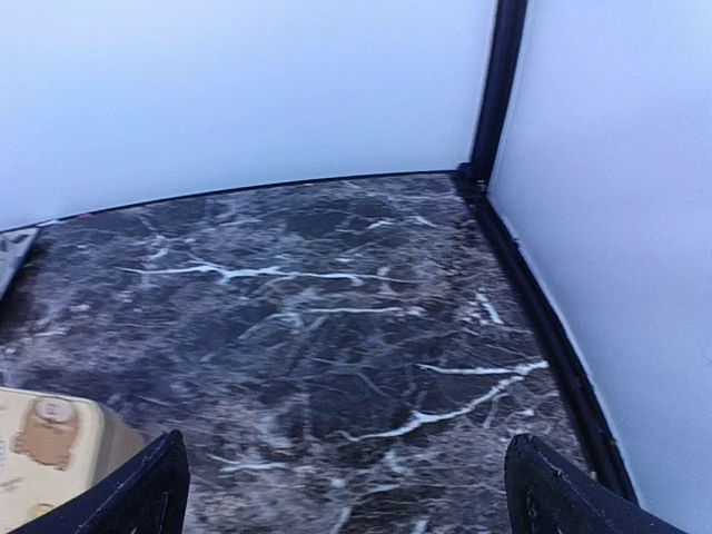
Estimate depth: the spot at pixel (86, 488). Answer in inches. Approx. 6.5 inches.
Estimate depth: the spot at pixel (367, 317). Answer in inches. Approx. 13.4 inches.
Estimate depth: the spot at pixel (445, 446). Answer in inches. Approx. 10.1 inches.
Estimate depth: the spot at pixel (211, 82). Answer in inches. Approx. 15.6 inches.
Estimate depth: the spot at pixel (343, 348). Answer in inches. Approx. 12.5 inches.
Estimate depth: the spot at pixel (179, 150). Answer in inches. Approx. 17.8 inches.
